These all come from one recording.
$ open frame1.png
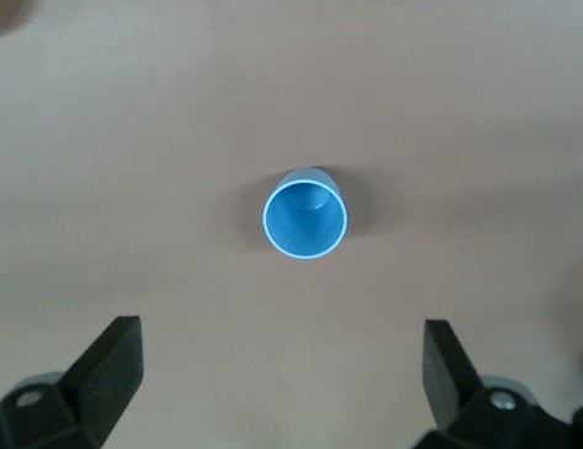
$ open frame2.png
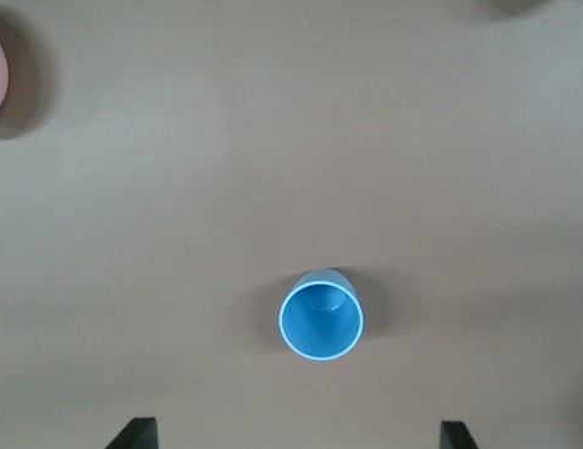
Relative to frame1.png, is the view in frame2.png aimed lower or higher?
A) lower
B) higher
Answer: B
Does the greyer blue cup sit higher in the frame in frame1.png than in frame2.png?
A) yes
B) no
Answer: A
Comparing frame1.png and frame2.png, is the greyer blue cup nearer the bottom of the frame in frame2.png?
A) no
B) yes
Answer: B
